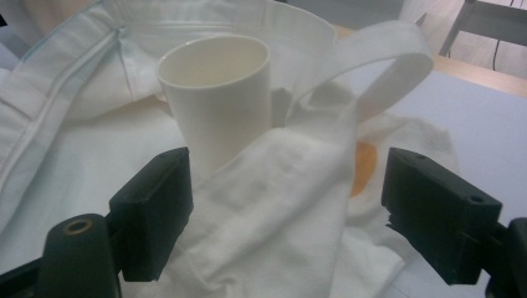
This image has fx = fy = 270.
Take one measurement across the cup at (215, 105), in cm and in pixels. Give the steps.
Physical size ≈ 6.0 cm
Opposite edges: (176, 118), (269, 88)
Size in pixels = √((269 − 176)² + (118 − 88)²) = 98 px
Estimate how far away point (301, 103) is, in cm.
17.5
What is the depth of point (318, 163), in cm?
14.6
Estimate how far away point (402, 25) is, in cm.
15.2
